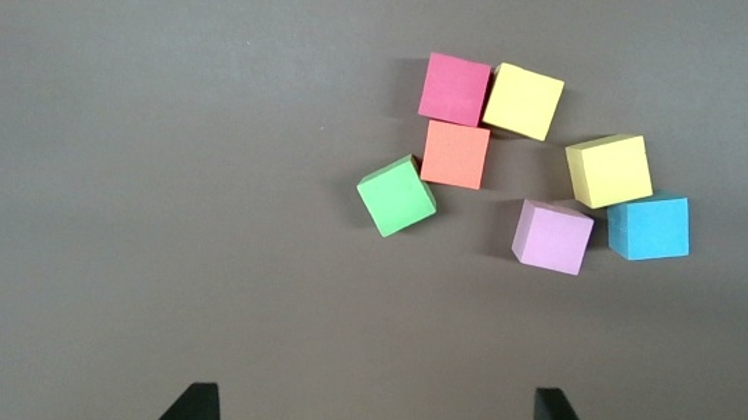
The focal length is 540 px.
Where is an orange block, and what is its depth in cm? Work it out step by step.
Position in the image: (454, 155)
Edges: (425, 150), (485, 160)
Span in pixels = √((485 - 425)² + (160 - 150)²) = 61 px
Real span ≈ 6.0 cm
Distance from the camera = focal length · real span / span in pixels = 540 · 6.0 / 61 = 53.1 cm
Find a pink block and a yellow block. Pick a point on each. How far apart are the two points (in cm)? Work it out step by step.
Pink block: at (552, 234), depth ≈ 53.7 cm
Yellow block: at (607, 166), depth ≈ 52.1 cm
Gap in the image plane ≈ 8.3 cm
Depth gap = 53.7 - 52.1 = 1.6 cm
Straight-line distance = √(gap in the image plane² + depth gap²) = √(8.3² + 1.6²) = 8.5 cm
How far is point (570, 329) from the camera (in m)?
0.62
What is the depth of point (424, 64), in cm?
57.1
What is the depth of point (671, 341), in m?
0.62
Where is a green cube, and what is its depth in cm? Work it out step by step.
Position in the image: (396, 196)
Edges: (368, 210), (424, 182)
Span in pixels = √((424 - 368)² + (210 - 182)²) = 63 px
Real span ≈ 6.3 cm
Distance from the camera = focal length · real span / span in pixels = 540 · 6.3 / 63 = 54.0 cm
